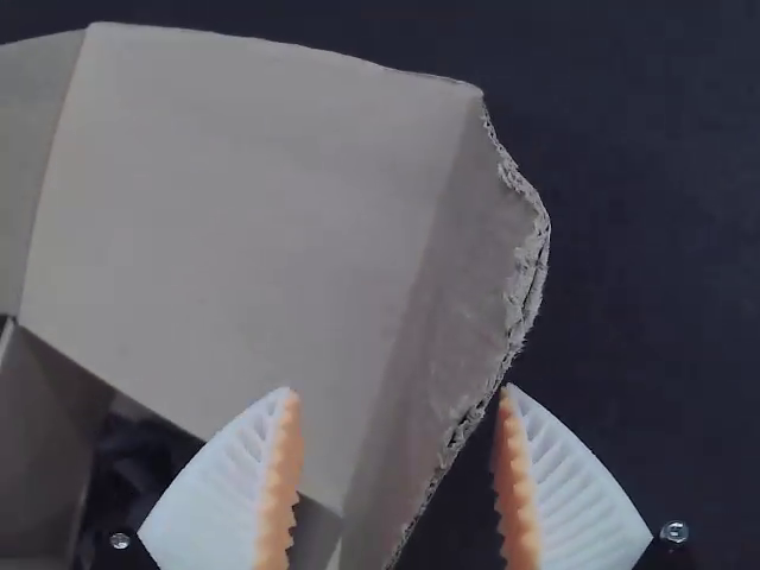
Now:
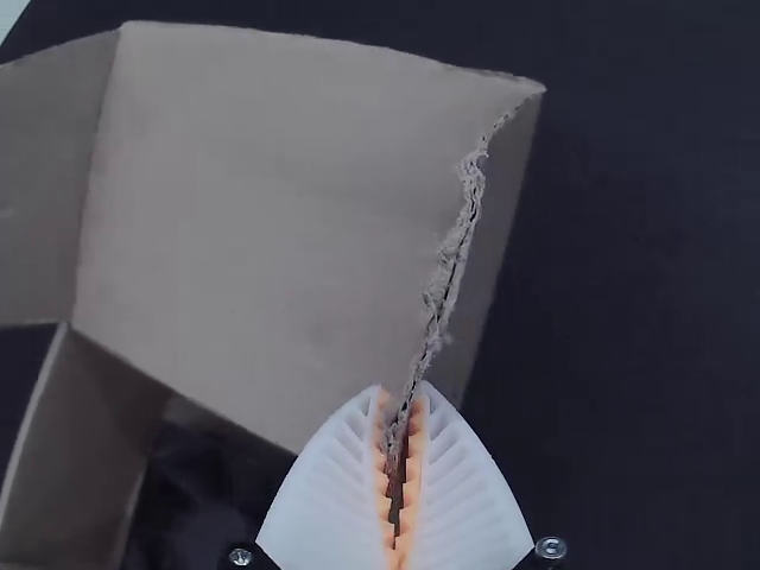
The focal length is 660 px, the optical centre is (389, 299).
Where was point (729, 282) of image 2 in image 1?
[670, 268]
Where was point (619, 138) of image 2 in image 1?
[557, 124]
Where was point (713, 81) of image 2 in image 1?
[657, 65]
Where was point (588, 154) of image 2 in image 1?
[524, 141]
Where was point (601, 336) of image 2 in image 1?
[536, 324]
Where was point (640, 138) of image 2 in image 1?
[579, 124]
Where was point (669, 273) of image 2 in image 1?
[606, 260]
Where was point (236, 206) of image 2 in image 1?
[163, 203]
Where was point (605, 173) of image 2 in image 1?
[541, 160]
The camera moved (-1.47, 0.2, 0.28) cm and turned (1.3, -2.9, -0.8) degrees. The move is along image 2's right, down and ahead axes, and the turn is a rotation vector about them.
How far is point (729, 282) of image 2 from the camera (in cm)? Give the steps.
Match in image 1: (670, 268)
Lens distortion: too large to triangulate
Depth by eye ~ 26.0 cm
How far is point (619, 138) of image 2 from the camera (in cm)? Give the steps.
Match in image 1: (557, 124)
Lens distortion: too large to triangulate
Depth by eye ~ 29.7 cm
